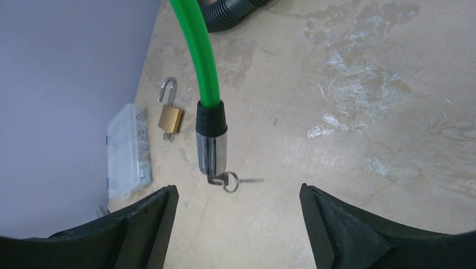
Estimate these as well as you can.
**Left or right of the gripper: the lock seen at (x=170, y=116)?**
To center on the lock seen at (x=170, y=116), the arm must translate left.

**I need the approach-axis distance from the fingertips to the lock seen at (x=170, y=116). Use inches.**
Only counting the approach direction, the lock seen at (x=170, y=116) is forward of the fingertip plane by 12.4 inches.

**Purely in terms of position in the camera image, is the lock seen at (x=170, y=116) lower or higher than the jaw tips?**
The lock seen at (x=170, y=116) is higher in the camera image.

